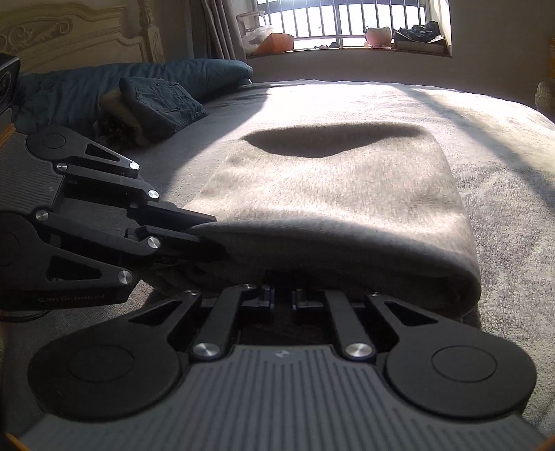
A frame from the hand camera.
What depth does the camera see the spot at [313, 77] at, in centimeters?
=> ~158 centimeters
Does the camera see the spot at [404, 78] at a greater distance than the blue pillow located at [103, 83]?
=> yes
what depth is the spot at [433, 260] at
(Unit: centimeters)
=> ~11 centimeters
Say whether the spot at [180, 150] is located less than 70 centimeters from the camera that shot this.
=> yes
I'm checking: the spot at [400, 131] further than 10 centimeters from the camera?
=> yes
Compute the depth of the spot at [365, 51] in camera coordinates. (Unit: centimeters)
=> ~136 centimeters
